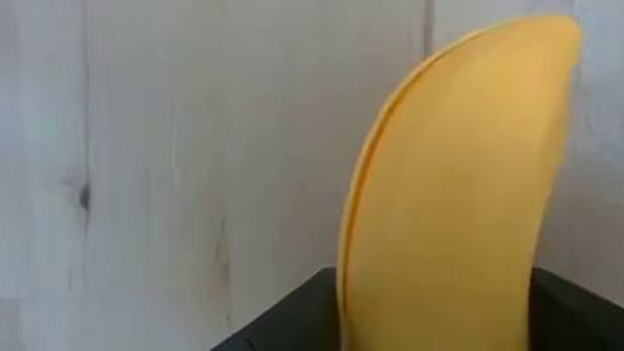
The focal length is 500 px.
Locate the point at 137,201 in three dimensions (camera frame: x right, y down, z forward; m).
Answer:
(-0.036, 0.006, 0.113)

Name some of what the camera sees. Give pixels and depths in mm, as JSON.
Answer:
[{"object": "yellow banana", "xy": [454, 196], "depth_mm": 83}]

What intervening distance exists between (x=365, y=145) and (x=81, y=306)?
75mm

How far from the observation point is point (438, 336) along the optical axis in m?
0.086

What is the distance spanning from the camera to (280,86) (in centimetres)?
10.3

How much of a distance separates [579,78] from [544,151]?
20 millimetres

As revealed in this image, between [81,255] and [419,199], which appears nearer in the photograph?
[419,199]

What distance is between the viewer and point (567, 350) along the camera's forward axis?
7.6 centimetres

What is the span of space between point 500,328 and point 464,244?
0.056 ft

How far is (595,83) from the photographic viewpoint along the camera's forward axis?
0.089m

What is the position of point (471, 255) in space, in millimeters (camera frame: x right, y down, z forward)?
(27, 14, 83)

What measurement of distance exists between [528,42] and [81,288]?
0.106 m

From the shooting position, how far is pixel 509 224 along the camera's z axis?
8.3cm

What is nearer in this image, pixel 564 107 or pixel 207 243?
pixel 564 107

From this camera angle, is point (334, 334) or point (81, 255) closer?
point (334, 334)

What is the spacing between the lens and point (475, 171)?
0.082m

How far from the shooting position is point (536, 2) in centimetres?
9.0

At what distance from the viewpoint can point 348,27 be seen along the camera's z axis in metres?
0.099
